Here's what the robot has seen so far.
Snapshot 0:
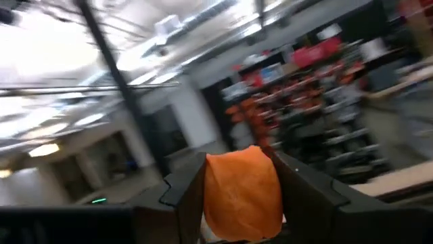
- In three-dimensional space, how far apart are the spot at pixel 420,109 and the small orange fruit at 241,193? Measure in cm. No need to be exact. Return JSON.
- {"value_cm": 398}
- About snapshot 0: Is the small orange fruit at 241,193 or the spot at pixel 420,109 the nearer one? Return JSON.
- {"value": "small orange fruit at 241,193"}
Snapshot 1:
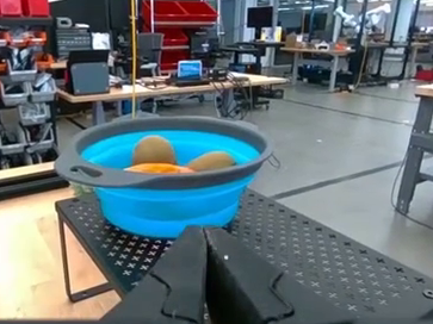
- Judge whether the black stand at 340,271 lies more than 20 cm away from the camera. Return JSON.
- {"value": true}
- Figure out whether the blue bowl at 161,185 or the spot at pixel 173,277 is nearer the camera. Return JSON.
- {"value": "spot at pixel 173,277"}
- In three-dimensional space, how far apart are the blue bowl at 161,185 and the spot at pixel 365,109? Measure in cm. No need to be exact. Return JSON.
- {"value_cm": 615}
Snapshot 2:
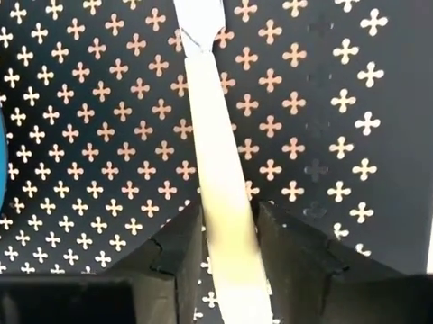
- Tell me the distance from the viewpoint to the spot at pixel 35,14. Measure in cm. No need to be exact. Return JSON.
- {"value_cm": 11}
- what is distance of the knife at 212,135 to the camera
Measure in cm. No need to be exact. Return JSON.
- {"value_cm": 11}
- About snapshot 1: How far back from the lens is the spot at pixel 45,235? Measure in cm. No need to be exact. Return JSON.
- {"value_cm": 61}
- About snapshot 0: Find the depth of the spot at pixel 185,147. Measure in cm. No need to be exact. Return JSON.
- {"value_cm": 481}
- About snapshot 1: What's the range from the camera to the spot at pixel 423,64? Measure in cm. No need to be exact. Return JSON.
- {"value_cm": 678}
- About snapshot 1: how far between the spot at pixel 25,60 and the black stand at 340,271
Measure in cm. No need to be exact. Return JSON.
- {"value_cm": 227}
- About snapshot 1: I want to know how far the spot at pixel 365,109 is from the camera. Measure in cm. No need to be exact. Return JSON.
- {"value_cm": 600}
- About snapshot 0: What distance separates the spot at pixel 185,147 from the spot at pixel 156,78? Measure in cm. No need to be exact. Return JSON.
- {"value_cm": 160}
